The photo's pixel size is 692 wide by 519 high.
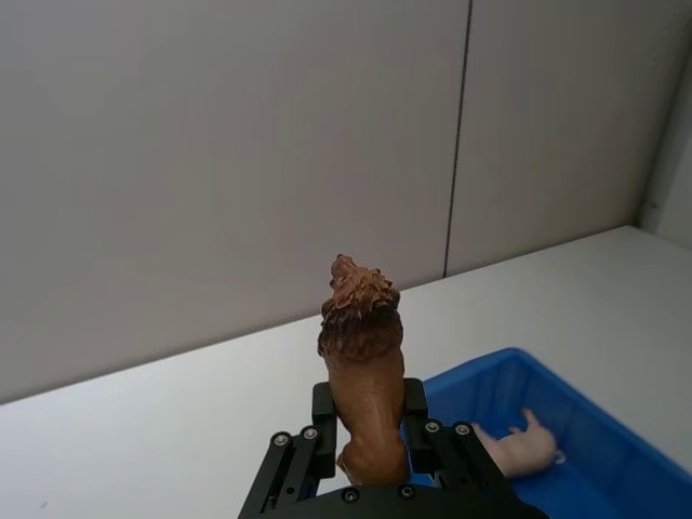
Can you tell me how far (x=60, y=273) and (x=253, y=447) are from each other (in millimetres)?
253

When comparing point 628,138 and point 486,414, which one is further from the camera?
point 628,138

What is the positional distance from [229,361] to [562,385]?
33.8 centimetres

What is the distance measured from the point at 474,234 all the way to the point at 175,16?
474mm

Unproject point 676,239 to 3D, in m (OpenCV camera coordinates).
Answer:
(0.576, -0.025, 0.740)

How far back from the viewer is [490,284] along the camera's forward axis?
62.7 centimetres

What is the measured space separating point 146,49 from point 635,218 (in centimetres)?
86.2

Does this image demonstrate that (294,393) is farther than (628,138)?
No

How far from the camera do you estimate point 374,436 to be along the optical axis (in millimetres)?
159

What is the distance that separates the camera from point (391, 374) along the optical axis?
17.0 centimetres

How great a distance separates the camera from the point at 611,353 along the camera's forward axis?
0.491 m

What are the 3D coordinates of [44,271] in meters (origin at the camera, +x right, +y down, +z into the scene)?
(-0.292, 0.018, 0.407)

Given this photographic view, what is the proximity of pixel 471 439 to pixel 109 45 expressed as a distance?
40.0 centimetres

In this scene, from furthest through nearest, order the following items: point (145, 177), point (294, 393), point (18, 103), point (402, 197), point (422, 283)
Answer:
point (422, 283)
point (402, 197)
point (294, 393)
point (145, 177)
point (18, 103)

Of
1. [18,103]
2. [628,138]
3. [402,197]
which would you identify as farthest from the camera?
[628,138]

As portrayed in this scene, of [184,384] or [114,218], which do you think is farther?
[184,384]

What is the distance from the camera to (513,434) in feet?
1.262

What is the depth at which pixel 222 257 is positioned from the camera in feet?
1.585

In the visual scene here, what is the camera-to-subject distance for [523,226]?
689mm

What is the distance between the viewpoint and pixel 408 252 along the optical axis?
0.602 m

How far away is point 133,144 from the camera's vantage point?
1.298 feet

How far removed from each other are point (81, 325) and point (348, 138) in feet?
1.154

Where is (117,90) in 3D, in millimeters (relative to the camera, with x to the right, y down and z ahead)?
(-203, -144, 372)
